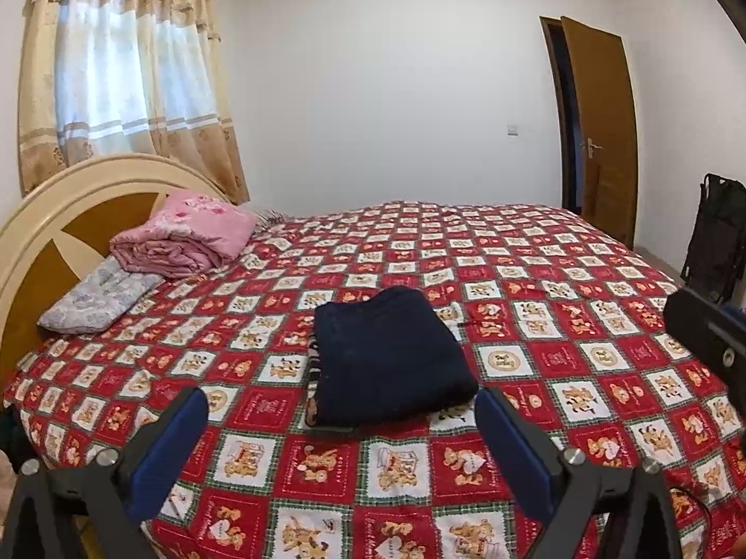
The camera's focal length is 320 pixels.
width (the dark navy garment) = 22.2 cm
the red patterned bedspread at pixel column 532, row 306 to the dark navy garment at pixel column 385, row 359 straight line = 36.5 cm
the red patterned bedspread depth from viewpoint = 56.3 cm
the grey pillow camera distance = 83.8 cm
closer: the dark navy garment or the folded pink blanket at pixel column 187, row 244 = The dark navy garment
